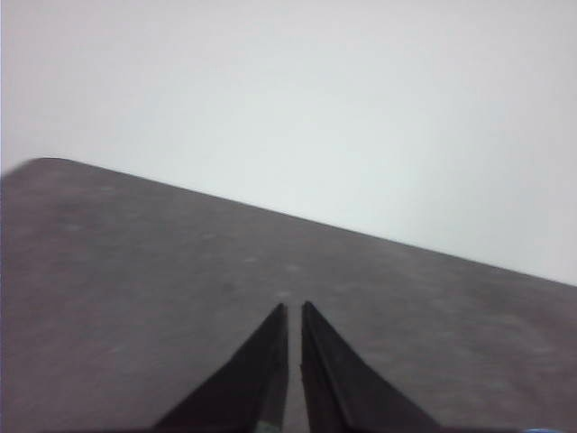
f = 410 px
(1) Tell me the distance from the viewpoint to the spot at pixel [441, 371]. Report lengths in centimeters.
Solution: about 51.3 centimeters
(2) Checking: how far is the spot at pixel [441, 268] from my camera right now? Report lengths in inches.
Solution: about 31.9 inches
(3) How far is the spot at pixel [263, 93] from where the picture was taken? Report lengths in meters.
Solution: about 0.687 meters
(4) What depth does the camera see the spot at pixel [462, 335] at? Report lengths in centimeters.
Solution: about 60.3 centimeters
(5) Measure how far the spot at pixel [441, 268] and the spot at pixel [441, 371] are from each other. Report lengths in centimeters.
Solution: about 32.8 centimeters
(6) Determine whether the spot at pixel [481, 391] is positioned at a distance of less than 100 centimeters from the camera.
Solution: yes
